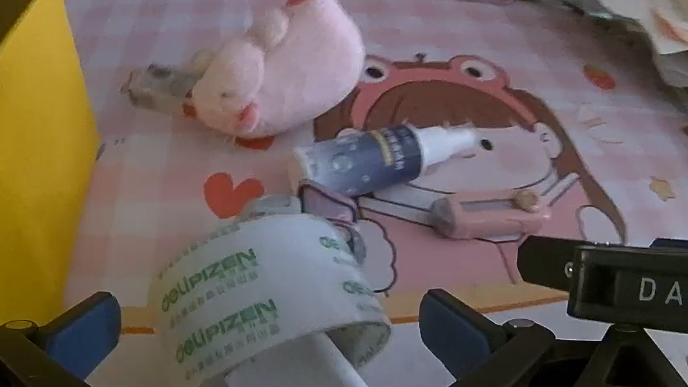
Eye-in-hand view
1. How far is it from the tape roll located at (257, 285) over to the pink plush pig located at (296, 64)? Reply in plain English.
Somewhere around 15.6 cm.
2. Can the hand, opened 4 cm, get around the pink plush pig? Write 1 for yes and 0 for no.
0
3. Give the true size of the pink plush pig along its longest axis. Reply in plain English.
That's around 10.5 cm.
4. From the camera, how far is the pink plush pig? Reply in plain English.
Roughly 26.6 cm.
